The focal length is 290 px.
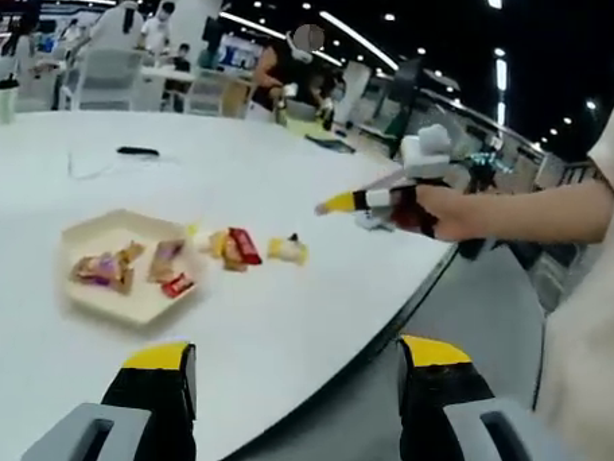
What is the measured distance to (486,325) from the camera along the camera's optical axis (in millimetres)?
289

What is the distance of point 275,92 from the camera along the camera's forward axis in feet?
5.217

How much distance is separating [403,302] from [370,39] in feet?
18.297

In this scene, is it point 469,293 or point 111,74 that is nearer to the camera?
point 469,293

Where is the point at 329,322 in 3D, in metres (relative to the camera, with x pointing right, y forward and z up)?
(0.033, 0.402, -0.135)

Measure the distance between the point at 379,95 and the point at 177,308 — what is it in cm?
567.3

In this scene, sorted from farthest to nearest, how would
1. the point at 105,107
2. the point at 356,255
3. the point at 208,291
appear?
the point at 105,107 > the point at 356,255 > the point at 208,291

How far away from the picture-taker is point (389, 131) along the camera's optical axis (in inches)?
84.17

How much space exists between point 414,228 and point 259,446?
0.349 meters

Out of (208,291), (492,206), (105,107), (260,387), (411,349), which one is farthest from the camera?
(105,107)

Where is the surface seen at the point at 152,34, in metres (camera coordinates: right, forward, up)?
(-2.174, 2.915, 2.763)

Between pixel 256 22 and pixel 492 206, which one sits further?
pixel 256 22

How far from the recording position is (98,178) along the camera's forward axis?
18.84 inches

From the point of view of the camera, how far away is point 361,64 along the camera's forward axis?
481.1 cm

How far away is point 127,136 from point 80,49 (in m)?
1.731

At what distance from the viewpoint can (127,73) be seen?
1444 mm

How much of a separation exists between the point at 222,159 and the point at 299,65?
1193 millimetres

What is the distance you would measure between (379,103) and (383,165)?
4.148m

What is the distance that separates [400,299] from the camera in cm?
51.4

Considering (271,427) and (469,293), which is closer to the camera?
(271,427)

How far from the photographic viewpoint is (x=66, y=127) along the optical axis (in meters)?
0.615

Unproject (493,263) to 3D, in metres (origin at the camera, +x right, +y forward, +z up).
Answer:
(0.292, 0.377, -0.056)

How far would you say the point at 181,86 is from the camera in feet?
8.810
